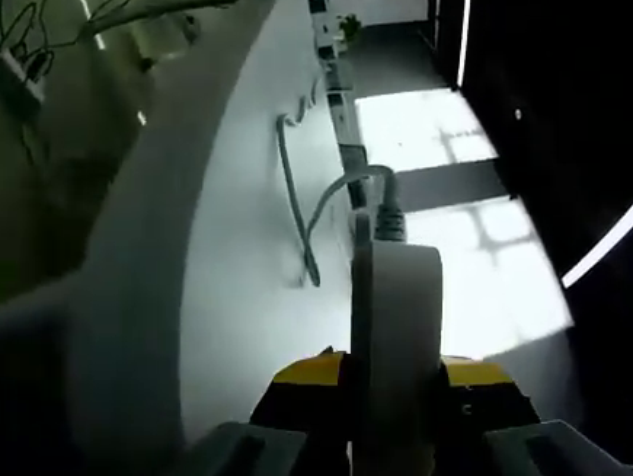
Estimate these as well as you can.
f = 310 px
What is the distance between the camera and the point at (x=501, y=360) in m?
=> approx. 2.38m
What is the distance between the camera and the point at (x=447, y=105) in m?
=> approx. 4.12m
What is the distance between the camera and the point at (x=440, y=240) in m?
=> approx. 3.12m
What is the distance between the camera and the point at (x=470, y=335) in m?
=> approx. 2.59m
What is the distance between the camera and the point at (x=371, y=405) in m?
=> approx. 0.10m
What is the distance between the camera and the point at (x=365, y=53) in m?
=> approx. 5.20m
